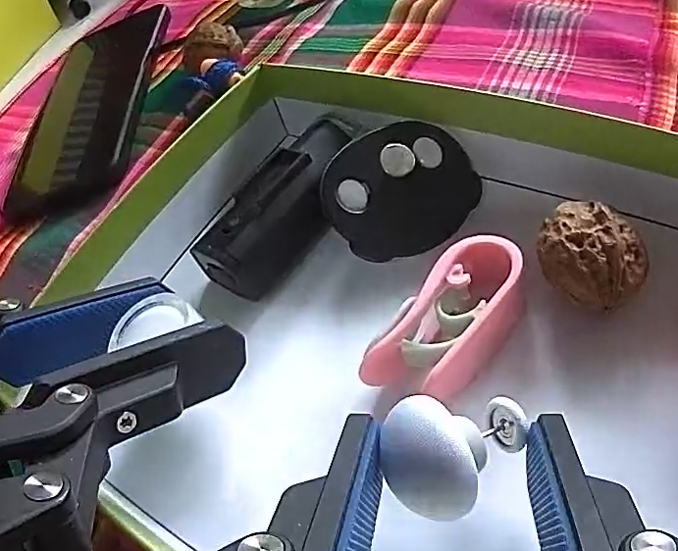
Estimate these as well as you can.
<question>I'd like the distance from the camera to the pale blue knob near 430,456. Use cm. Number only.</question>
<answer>10.4</answer>
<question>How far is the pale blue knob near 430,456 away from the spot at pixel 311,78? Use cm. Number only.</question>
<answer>14.3</answer>
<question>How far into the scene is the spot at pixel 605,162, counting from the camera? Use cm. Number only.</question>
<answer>15.4</answer>
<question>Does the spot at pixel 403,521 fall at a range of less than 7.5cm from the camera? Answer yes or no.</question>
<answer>No.</answer>
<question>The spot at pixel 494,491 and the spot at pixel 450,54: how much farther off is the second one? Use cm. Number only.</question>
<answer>11.4</answer>
